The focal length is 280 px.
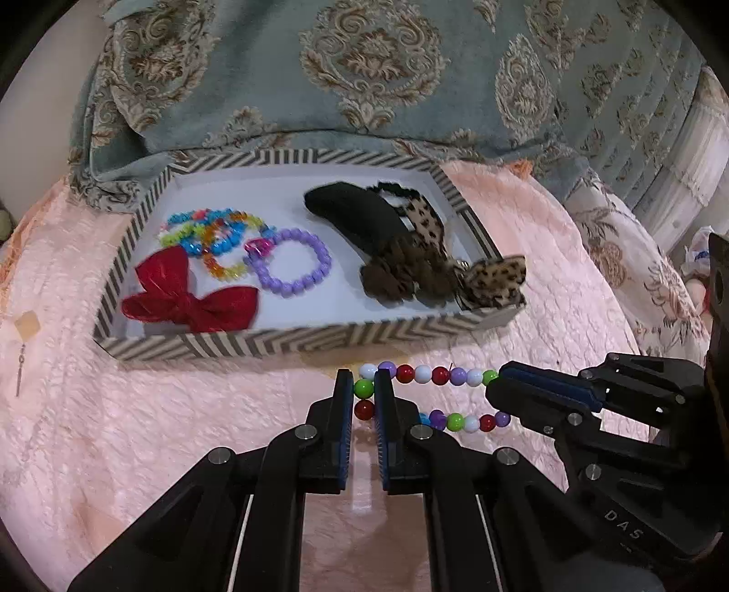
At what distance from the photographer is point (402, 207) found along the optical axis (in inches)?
10.66

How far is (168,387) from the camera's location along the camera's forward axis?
0.488 ft

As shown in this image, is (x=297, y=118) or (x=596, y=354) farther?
(x=297, y=118)

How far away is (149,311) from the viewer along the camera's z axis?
14.7 centimetres

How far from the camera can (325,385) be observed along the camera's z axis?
0.18 meters

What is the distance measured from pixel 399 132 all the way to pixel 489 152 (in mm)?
175

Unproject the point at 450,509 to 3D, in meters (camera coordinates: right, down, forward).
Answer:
(0.020, 0.047, 0.049)

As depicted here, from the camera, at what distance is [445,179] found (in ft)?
0.97

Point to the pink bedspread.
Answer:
[137,433]

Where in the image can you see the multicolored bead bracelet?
[449, 375]

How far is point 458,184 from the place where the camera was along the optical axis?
35.9 cm

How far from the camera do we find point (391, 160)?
1.008ft

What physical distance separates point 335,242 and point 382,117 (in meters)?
0.23

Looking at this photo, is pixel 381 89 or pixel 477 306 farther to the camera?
pixel 381 89

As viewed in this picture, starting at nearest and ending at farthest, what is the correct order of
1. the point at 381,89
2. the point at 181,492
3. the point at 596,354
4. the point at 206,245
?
1. the point at 181,492
2. the point at 206,245
3. the point at 596,354
4. the point at 381,89

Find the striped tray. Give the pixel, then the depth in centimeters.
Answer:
[218, 342], 14.8 centimeters

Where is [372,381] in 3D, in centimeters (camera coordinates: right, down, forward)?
(0.4, 3.6, 12.7)

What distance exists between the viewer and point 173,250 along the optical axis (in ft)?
0.59

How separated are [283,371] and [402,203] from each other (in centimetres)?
22.3

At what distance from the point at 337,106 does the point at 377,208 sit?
19.4 cm
